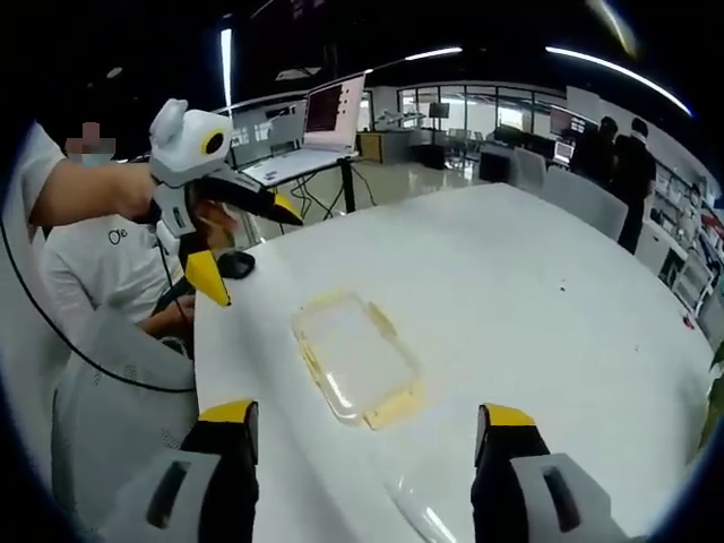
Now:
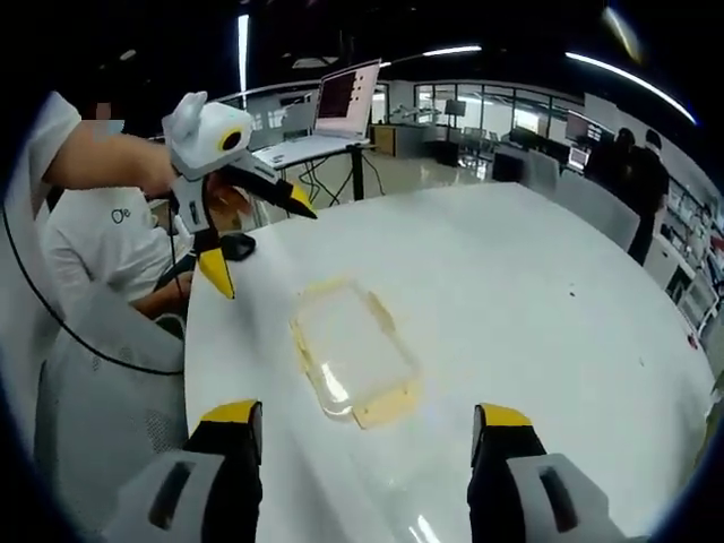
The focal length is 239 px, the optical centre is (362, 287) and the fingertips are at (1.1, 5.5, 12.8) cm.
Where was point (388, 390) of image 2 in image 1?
[395, 393]
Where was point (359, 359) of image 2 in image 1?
[364, 366]
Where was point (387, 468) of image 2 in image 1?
[395, 467]
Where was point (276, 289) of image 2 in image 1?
[279, 304]
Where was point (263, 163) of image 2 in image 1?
[246, 175]
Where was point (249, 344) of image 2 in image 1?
[257, 359]
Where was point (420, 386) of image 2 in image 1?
[423, 387]
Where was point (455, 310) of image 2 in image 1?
[451, 313]
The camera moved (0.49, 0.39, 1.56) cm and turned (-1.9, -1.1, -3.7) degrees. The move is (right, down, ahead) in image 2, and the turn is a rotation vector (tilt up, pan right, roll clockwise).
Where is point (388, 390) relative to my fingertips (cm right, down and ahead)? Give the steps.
Same point in image 1: (395, 393)
Lens distortion: small
Corrected for the turn = (395, 393) rotated by (1.9, 1.1, 3.7) degrees = (393, 386)
Shift in x = 393 − 388 = 5 px, too small to triangulate
Depth ≈ 21.8 cm
Right of the camera ≈ 2.5 cm
Down from the camera ≈ 10.1 cm
From the fingertips = (right, down, depth) − fingertips = (2.5, 10.1, 21.8) − (1.1, 5.5, 12.8) = (1.4, 4.6, 9.0) cm
Is that point where the fingertips would close? no
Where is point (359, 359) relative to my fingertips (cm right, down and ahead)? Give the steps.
Same point in image 1: (364, 366)
Lens distortion: small
Corrected for the turn = (364, 366) rotated by (1.9, 1.1, 3.7) degrees = (364, 357)
Shift in x = 364 − 359 = 5 px, too small to triangulate
Depth ≈ 24.7 cm
Right of the camera ≈ -0.4 cm
Down from the camera ≈ 7.6 cm
From the fingertips = (right, down, depth) − fingertips = (-0.4, 7.6, 24.7) − (1.1, 5.5, 12.8) = (-1.5, 2.1, 11.9) cm
Is that point where the fingertips would close? no
